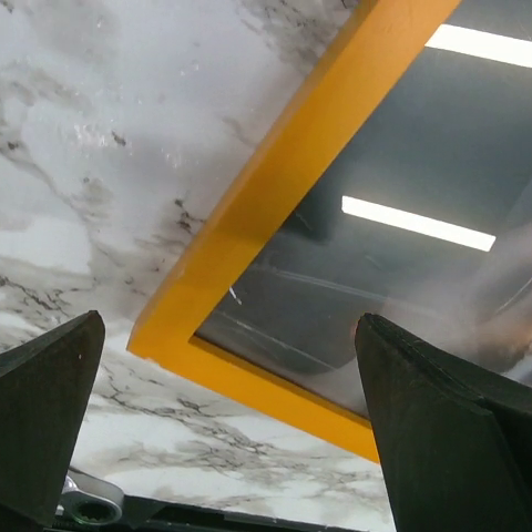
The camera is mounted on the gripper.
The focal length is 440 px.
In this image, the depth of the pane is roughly 0.166m.
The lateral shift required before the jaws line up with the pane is 0.095m right.
